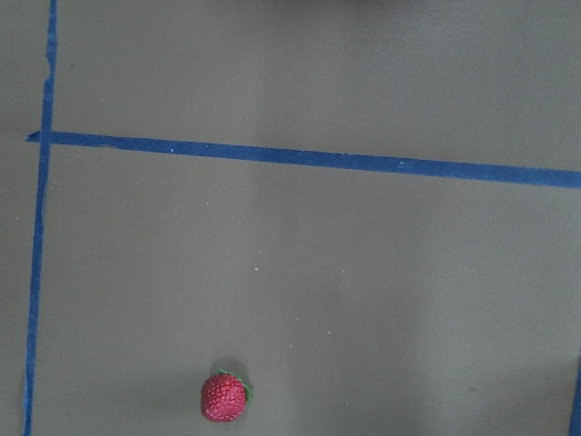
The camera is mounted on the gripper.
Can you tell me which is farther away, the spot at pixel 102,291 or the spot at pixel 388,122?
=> the spot at pixel 102,291
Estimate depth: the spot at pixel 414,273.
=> 27.2 centimetres
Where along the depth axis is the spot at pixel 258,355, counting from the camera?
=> 30.0 centimetres
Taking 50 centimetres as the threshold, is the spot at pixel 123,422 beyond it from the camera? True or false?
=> false
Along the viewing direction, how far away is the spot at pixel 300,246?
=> 28.9 centimetres
